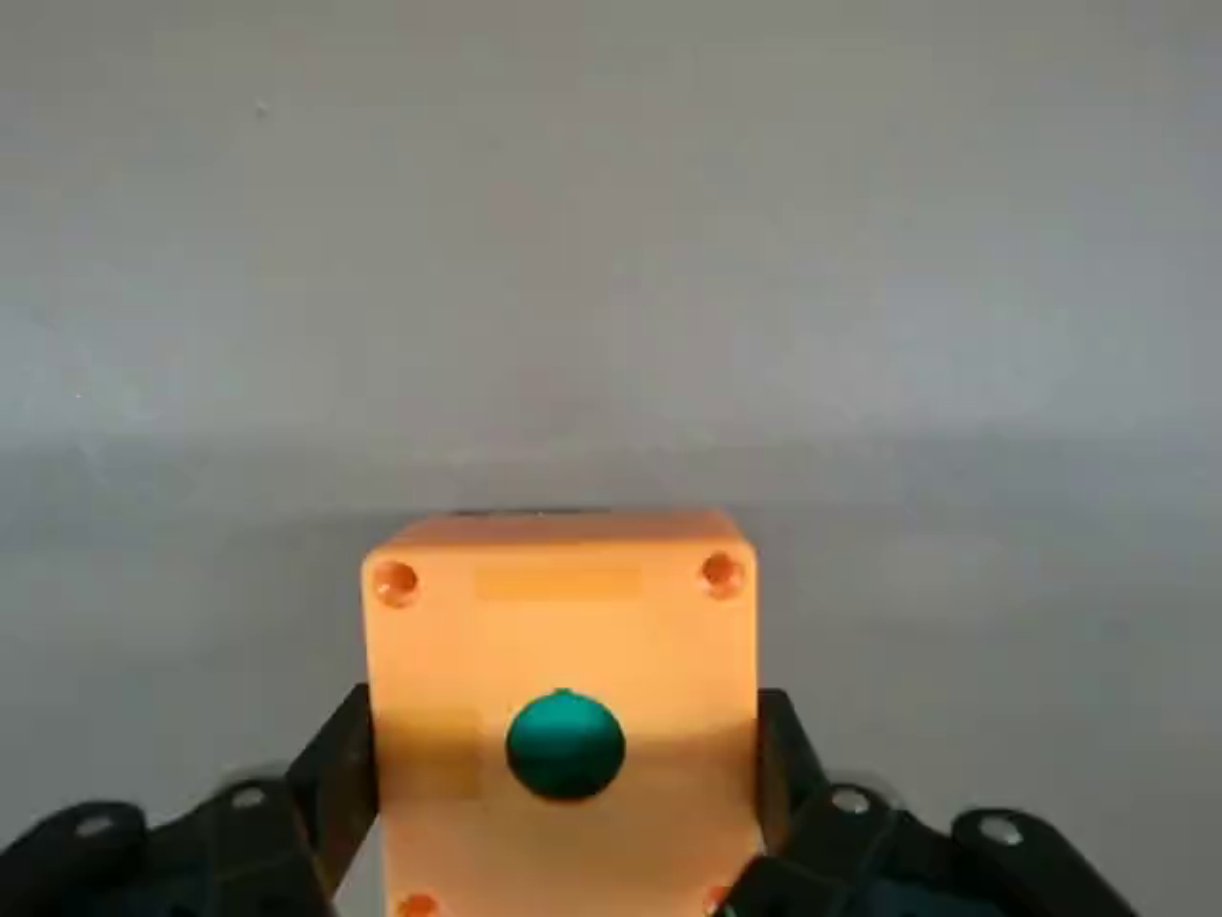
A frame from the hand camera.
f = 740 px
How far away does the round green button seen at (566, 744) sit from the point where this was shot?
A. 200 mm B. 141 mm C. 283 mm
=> B. 141 mm
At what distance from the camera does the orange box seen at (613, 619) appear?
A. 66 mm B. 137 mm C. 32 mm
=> B. 137 mm
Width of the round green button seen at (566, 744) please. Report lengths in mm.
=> 22 mm
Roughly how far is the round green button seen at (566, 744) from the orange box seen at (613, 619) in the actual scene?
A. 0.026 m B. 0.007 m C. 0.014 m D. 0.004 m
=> A. 0.026 m
